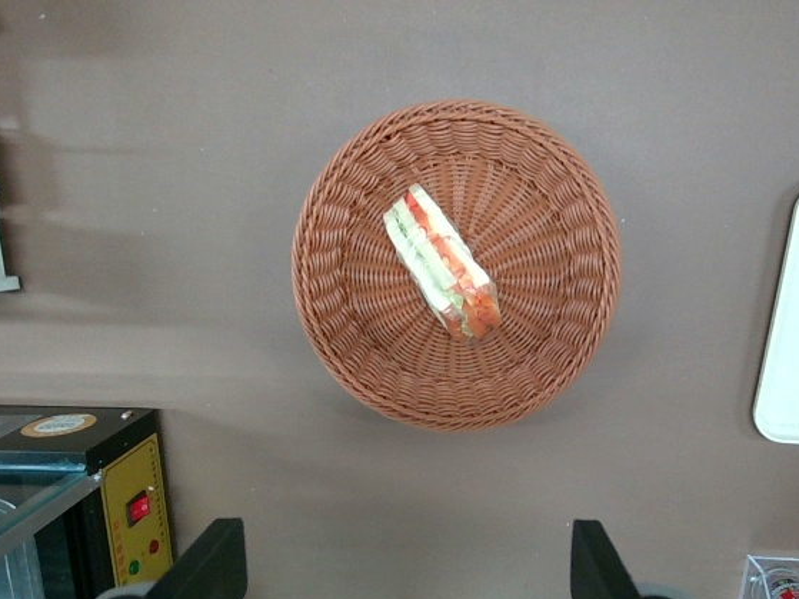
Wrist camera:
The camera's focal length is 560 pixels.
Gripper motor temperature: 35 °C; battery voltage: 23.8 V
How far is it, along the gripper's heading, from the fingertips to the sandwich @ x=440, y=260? 294 mm.
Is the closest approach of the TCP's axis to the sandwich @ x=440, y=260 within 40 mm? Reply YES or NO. NO.
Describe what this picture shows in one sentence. A wrapped sandwich lies in a round wicker basket on a grey surface, with a black and yellow machine at the lower left and a white object at the right edge.
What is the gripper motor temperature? 35 °C
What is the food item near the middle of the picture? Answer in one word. Sandwich
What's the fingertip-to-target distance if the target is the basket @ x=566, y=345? 386 mm.
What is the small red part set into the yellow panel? It looks like a power switch.
